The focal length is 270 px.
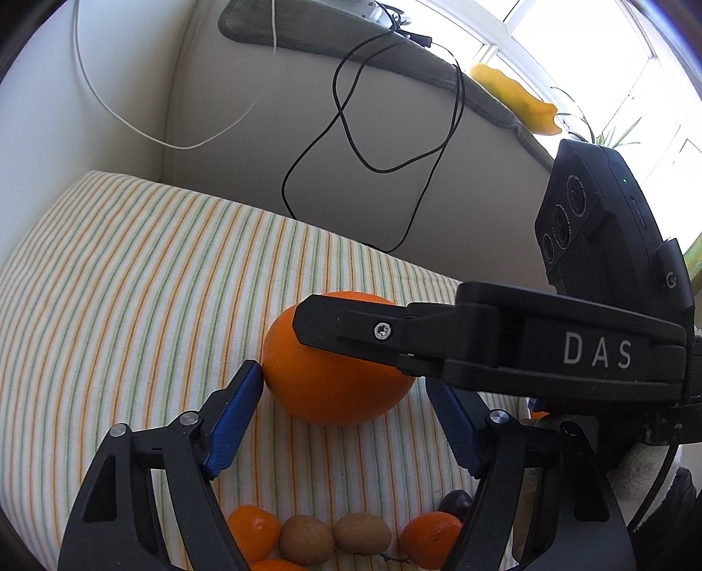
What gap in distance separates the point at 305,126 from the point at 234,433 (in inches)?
13.54

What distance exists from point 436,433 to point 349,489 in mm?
72

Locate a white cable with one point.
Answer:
(131, 127)

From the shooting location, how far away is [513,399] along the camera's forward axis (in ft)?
0.65

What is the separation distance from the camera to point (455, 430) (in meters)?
0.08

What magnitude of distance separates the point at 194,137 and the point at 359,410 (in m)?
0.39

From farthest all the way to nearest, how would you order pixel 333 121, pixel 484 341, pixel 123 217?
pixel 333 121 > pixel 123 217 > pixel 484 341

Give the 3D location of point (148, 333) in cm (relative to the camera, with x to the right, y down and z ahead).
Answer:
(-10.3, 2.2, 11.2)

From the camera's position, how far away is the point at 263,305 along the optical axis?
6.09 inches

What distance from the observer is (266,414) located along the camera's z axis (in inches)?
4.71

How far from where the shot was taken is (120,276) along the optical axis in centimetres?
11.8

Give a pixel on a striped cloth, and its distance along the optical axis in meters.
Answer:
[131,286], 0.119 meters

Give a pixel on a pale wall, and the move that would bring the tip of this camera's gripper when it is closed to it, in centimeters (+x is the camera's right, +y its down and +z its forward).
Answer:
(210, 131), offset (-18.4, -25.3, 15.7)

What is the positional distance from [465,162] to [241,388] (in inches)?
15.99

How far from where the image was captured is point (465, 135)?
0.31m

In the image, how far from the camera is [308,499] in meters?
0.10

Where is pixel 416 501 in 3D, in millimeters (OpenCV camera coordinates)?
(42, 123, 118)

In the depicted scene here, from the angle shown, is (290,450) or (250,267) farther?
(250,267)

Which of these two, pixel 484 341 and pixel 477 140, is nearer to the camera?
pixel 484 341

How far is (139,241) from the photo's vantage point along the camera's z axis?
135mm

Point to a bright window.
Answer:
(583, 39)
